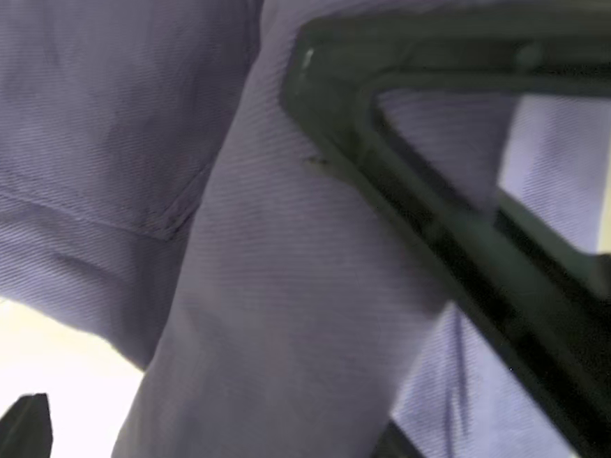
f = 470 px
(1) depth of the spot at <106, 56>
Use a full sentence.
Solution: From the lens, the spot at <106, 56> is about 17.0 cm away.
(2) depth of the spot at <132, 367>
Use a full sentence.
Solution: From the lens, the spot at <132, 367> is about 20.4 cm away.
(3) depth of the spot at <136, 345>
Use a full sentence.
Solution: From the lens, the spot at <136, 345> is about 18.5 cm away.
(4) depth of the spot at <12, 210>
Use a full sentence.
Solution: From the lens, the spot at <12, 210> is about 15.8 cm away.
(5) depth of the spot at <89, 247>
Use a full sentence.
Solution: From the lens, the spot at <89, 247> is about 17.0 cm away.
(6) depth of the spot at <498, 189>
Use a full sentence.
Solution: From the lens, the spot at <498, 189> is about 8.2 cm away.
